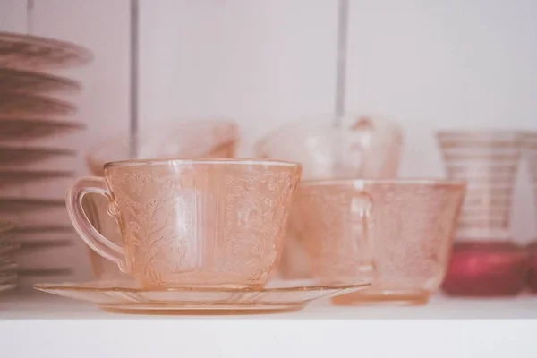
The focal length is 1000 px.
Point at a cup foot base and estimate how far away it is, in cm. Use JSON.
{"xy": [381, 300], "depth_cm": 50.5}
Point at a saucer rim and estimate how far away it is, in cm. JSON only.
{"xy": [191, 288], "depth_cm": 44.2}
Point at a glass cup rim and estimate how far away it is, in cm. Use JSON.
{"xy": [200, 162], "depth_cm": 46.0}
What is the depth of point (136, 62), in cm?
60.2
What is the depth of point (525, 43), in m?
0.62
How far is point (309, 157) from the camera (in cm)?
58.2
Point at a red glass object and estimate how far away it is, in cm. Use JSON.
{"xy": [485, 215], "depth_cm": 55.9}
